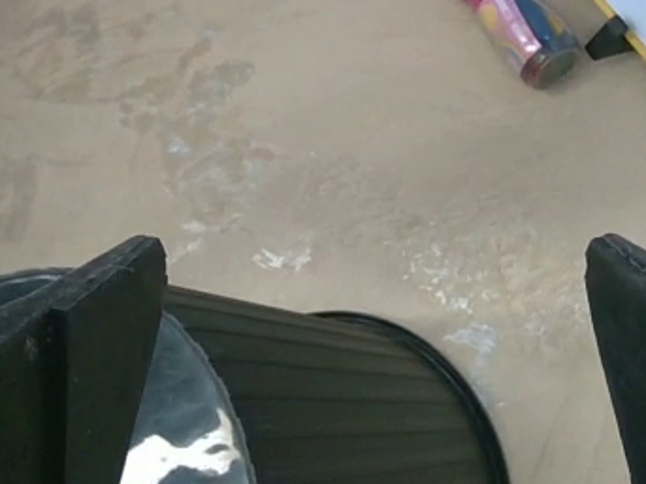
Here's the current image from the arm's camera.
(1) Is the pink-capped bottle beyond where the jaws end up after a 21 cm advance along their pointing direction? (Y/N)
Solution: Y
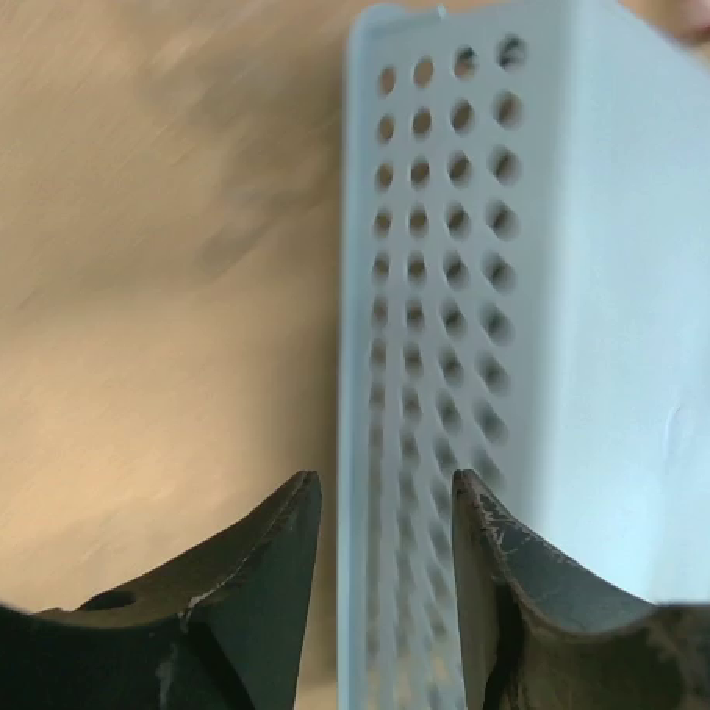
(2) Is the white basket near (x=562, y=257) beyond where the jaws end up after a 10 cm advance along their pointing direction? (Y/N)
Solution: N
